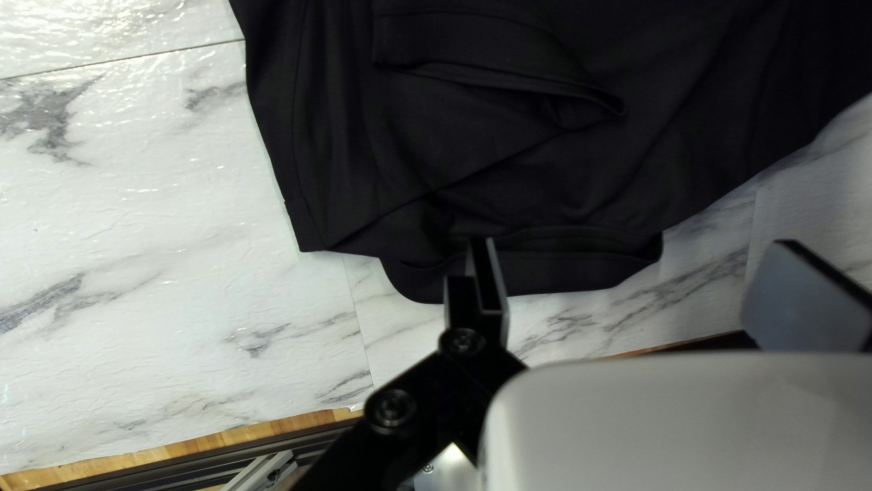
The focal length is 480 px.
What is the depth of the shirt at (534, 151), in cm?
32.2
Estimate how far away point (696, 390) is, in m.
0.074
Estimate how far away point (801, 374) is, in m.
0.076
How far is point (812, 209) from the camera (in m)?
0.367
